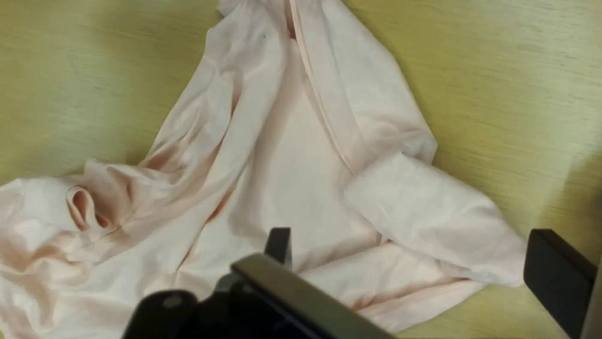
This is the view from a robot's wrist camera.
- What's the z-distance of pixel (143, 262) from the camera?
[a] 387 mm [b] 61 mm [c] 209 mm [d] 113 mm
- a
- What's the z-distance of pixel (181, 193) from the camera?
[a] 188 mm [b] 93 mm [c] 378 mm
- c
- What's the z-distance of pixel (35, 288) from the camera?
[a] 149 mm [b] 248 mm [c] 411 mm
- c
- What's the z-distance of pixel (274, 122) from the camera?
[a] 183 mm [b] 356 mm
- b
- What's the z-distance of pixel (77, 139) from the camera?
[a] 758 mm [b] 392 mm
- b
- What's the z-distance of pixel (291, 16) from the camera?
[a] 344 mm [b] 510 mm [c] 1123 mm [d] 757 mm
- a
